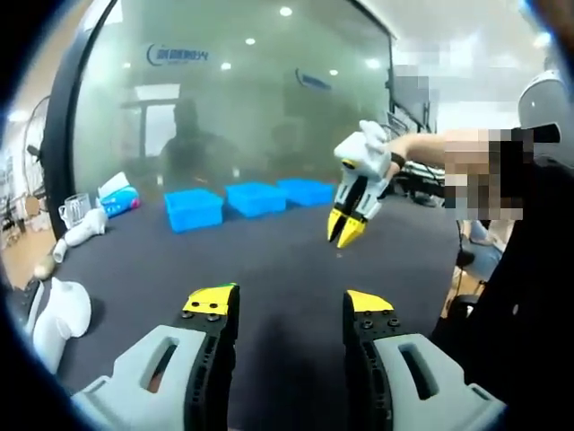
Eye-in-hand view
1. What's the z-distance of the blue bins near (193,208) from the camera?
The camera is 13.4 inches from the blue bins near (193,208).
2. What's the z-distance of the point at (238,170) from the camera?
The camera is 27.6 inches from the point at (238,170).
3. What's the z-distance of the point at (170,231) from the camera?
The camera is 13.6 inches from the point at (170,231).
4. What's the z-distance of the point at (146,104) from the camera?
The camera is 16.3 inches from the point at (146,104).
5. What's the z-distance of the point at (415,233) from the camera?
The camera is 15.0 inches from the point at (415,233).
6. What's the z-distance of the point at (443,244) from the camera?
The camera is 12.5 inches from the point at (443,244).
